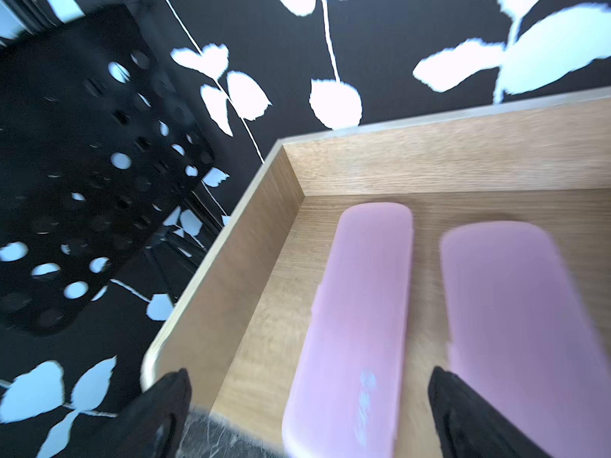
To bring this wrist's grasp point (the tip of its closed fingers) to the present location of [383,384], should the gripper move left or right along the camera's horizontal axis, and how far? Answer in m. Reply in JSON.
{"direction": "right", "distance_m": 0.056}

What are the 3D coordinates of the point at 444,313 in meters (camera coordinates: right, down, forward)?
(0.110, 0.063, 0.201)

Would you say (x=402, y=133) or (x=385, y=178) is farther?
(x=385, y=178)

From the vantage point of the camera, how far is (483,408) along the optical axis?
71mm

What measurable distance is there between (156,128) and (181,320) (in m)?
0.395

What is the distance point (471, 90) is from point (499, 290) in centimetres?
24.5

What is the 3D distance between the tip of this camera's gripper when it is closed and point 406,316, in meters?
0.137

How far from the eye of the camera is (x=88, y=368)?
55.1 centimetres

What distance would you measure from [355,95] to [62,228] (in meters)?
0.457

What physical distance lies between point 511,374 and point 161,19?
1.912 ft

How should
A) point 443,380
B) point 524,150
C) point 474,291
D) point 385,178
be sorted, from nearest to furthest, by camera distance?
point 443,380
point 474,291
point 524,150
point 385,178

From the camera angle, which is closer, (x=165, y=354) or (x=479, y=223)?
(x=165, y=354)

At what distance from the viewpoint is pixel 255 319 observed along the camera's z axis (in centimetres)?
26.6

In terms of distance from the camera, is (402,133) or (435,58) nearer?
(402,133)

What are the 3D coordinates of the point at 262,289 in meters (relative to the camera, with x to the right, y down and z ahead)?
(-0.047, 0.062, 0.283)

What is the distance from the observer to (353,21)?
30.8 centimetres

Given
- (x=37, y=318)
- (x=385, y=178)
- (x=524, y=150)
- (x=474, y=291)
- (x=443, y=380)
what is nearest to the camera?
(x=443, y=380)

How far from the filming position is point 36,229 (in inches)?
13.60

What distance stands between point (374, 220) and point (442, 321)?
0.354ft

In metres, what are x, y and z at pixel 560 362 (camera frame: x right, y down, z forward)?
(0.150, 0.073, 0.149)

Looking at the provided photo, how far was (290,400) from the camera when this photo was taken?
0.651 ft

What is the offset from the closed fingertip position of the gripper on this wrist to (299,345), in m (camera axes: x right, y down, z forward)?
(-0.006, 0.048, 0.140)

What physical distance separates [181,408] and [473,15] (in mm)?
384

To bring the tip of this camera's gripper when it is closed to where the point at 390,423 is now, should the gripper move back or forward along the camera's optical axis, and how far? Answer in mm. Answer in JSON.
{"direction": "forward", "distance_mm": 75}

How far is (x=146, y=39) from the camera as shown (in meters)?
0.444

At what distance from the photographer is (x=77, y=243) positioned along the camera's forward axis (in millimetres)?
384

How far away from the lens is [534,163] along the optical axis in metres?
0.220
